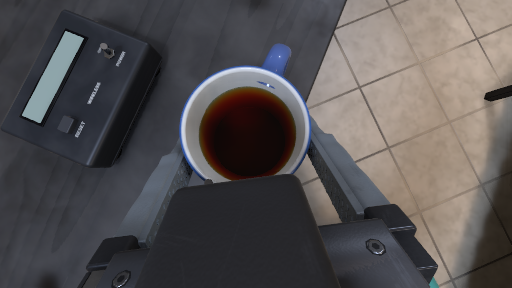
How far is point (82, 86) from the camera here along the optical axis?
0.723ft

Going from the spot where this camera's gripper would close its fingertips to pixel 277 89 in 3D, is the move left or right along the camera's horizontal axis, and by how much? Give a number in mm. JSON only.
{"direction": "right", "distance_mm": 21}

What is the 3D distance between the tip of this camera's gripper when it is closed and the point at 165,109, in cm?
14.7

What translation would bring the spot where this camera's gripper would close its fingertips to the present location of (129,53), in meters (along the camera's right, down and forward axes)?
(-0.129, -0.086, 0.055)

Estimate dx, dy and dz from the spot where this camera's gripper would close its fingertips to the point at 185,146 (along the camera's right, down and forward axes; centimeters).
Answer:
(-3.5, 1.2, -4.4)

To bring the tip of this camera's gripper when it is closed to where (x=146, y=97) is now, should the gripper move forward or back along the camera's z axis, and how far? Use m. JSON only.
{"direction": "forward", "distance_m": 0.097}

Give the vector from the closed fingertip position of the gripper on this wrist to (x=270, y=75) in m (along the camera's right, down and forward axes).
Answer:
(0.016, -0.032, -0.039)

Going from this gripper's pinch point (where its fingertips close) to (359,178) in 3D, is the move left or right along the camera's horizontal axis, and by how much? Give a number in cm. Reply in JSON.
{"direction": "right", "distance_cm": 5.2}

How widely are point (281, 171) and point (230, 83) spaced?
70 millimetres

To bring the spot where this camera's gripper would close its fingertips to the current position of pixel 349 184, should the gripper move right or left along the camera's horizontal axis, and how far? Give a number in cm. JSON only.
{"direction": "right", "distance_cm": 4.7}

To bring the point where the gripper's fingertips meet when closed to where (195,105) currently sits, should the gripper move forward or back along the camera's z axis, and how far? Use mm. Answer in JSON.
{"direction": "back", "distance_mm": 35}

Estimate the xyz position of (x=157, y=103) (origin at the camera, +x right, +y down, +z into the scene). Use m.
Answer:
(-0.125, -0.051, 0.264)

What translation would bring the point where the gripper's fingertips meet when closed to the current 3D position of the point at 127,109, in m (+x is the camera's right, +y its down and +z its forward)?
(-0.136, -0.028, 0.064)

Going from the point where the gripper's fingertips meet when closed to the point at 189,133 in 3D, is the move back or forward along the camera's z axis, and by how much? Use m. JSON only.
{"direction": "back", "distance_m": 0.035}

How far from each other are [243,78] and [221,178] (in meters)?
0.069

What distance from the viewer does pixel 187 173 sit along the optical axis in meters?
0.131

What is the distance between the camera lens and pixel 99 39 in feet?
0.739

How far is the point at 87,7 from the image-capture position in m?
0.277

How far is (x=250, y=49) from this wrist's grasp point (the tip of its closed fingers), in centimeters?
15.1

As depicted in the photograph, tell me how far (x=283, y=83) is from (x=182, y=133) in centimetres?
6.8
